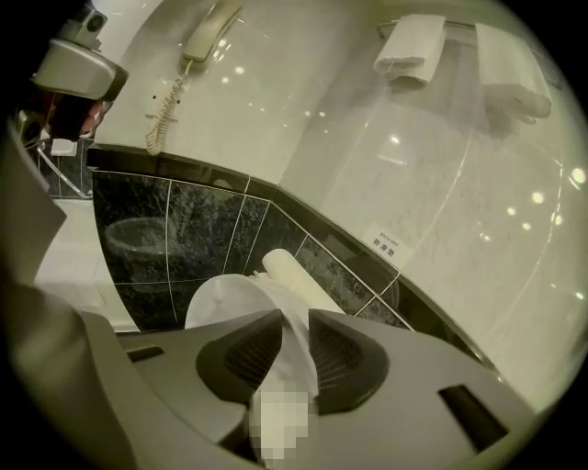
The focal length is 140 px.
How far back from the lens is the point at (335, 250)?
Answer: Roughly 12.8 inches.
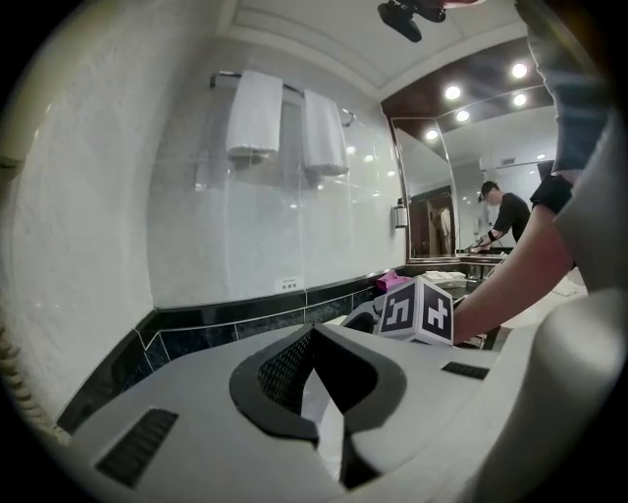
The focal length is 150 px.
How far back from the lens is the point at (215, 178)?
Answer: Roughly 13.6 inches.
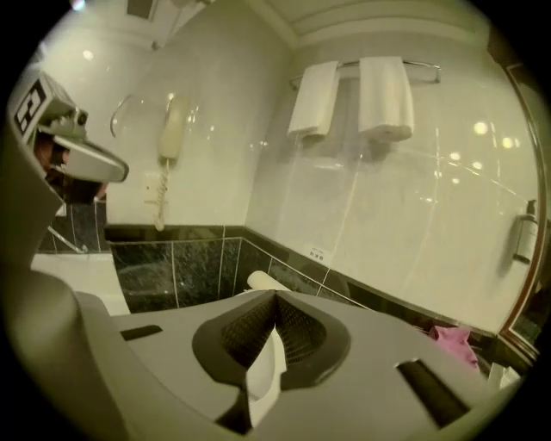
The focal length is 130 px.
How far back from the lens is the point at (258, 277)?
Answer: Roughly 19.6 inches.
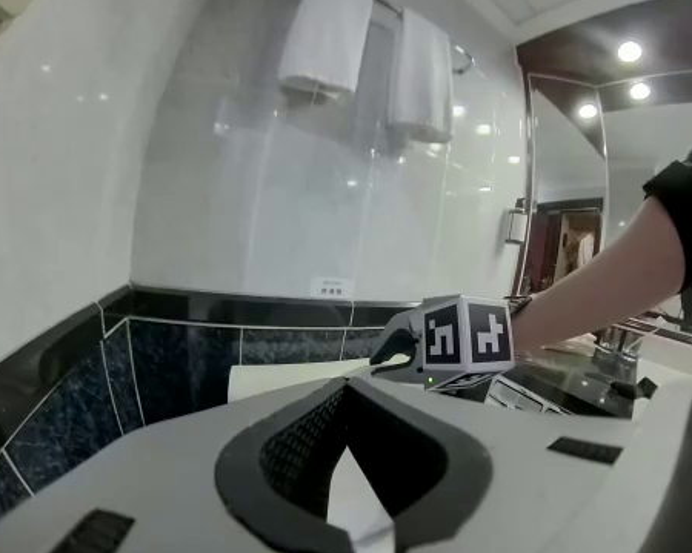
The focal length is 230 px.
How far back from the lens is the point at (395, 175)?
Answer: Roughly 20.2 inches.
